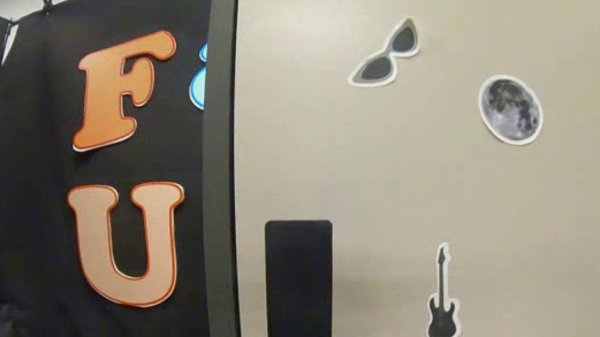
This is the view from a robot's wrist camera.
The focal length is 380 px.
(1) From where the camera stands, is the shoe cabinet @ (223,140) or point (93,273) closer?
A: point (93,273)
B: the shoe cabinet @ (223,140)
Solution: B
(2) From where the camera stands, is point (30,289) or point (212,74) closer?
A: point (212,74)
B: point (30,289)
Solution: A
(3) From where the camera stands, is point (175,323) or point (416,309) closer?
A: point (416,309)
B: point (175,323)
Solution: A
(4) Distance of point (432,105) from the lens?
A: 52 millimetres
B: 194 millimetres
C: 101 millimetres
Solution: B
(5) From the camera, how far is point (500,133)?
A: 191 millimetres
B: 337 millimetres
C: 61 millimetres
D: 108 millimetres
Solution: A
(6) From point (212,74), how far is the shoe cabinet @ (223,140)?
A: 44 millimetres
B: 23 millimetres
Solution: A
